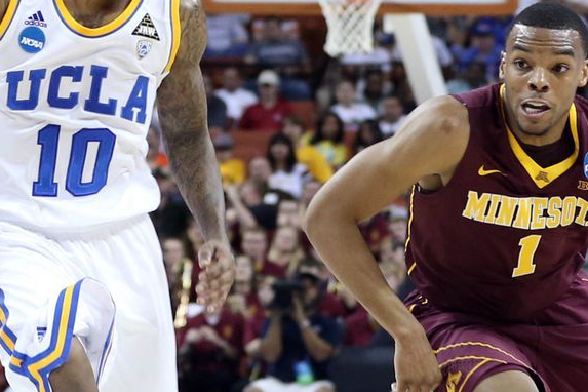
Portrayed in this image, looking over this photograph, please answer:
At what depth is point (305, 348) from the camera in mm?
13648

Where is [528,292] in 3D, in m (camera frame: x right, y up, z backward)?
(0.68, -0.28, -5.23)

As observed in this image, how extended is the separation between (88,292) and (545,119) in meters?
1.35

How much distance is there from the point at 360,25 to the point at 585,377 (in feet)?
26.1

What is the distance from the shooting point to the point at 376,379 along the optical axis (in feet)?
43.3

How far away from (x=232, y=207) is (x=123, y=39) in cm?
1019

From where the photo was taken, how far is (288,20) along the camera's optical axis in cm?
1868

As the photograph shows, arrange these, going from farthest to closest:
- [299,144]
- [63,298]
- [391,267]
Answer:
[299,144]
[391,267]
[63,298]

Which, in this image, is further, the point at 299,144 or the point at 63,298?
the point at 299,144

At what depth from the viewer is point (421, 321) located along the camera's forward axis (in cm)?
541

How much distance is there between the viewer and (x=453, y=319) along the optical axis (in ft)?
17.4

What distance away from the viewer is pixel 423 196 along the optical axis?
5268 mm

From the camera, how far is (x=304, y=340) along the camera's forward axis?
13.6 m

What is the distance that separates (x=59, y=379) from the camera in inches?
186

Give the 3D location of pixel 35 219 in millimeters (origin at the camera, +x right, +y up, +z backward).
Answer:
(-718, -65, -5059)

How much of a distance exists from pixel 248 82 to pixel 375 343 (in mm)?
5131

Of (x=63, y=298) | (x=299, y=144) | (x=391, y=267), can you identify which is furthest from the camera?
(x=299, y=144)

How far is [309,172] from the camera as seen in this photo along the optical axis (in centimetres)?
1589

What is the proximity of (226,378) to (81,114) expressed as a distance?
357 inches

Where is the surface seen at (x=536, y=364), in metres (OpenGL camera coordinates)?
(0.70, -0.48, -5.16)

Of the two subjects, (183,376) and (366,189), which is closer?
(366,189)

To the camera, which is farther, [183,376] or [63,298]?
[183,376]

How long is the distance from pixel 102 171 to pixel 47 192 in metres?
0.17
